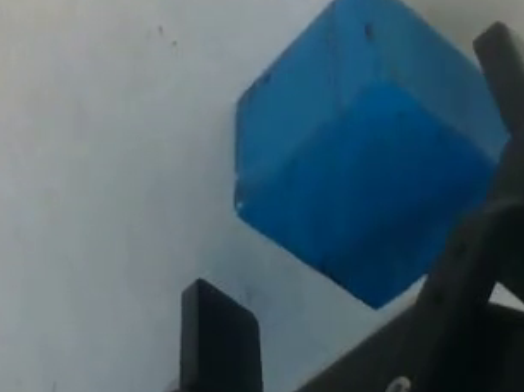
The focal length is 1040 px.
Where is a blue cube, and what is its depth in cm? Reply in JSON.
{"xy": [363, 163], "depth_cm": 23.0}
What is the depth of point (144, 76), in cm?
27.4
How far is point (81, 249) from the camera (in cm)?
31.5
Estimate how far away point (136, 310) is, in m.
0.332
